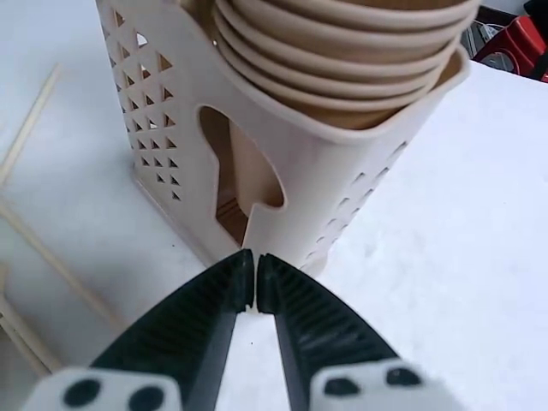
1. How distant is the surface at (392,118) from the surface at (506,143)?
30.3 cm
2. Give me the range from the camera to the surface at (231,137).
14.5 cm
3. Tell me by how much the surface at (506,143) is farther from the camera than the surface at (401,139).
22.5 cm
